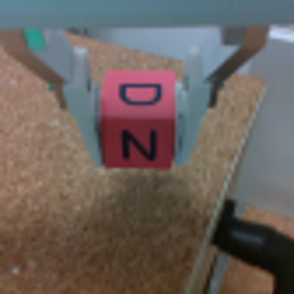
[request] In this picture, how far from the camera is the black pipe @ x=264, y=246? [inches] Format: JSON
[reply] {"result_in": 10.5}
